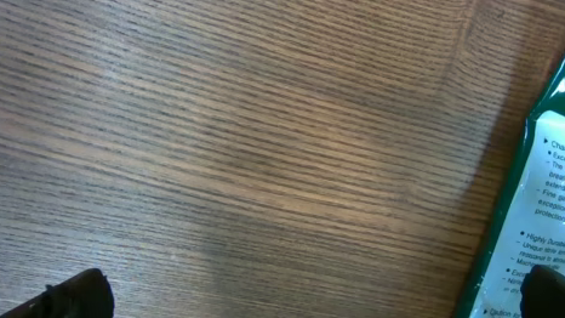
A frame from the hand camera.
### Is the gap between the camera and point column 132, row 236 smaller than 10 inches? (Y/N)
Y

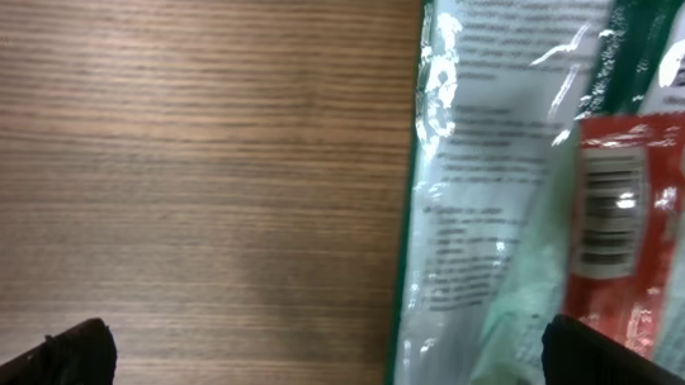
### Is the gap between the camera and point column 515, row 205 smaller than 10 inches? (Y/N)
Y

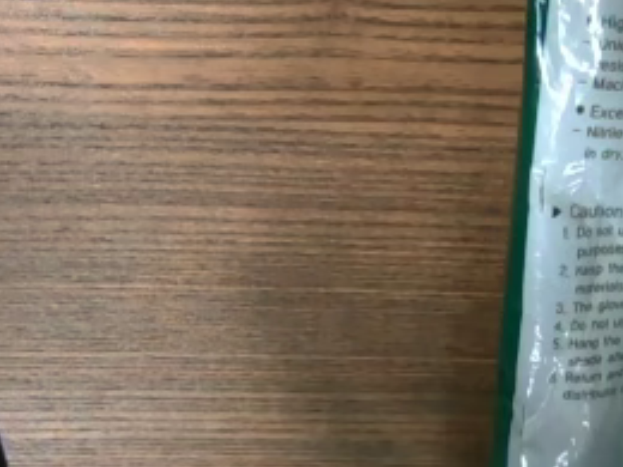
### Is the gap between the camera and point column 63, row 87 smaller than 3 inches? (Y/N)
N

